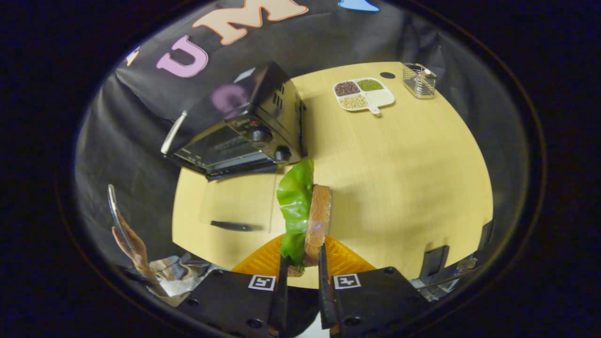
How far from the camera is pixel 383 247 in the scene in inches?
9.24

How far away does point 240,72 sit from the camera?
505mm

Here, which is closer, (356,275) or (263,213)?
(356,275)

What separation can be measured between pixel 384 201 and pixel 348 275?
0.804 ft

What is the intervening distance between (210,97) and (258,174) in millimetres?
285

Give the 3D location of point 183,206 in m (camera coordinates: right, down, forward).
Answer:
(-0.520, 0.155, 0.496)

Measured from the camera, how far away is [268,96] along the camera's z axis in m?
0.233

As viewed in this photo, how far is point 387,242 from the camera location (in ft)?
0.774

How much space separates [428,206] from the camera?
228 millimetres

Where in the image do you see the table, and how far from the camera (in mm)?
[398, 155], 289 mm

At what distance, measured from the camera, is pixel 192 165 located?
380mm

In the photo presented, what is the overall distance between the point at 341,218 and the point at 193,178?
0.606 meters

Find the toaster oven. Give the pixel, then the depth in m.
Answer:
(244, 126), 0.219 m

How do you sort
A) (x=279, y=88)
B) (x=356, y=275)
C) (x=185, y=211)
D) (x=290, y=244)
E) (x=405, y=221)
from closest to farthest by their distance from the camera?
(x=356, y=275), (x=290, y=244), (x=405, y=221), (x=279, y=88), (x=185, y=211)

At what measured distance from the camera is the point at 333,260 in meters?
0.088

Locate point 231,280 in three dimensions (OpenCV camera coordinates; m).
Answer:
(-0.039, 0.063, 0.055)

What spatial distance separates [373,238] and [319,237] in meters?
0.203

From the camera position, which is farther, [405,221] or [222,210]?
[222,210]

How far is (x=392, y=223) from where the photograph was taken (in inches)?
9.72
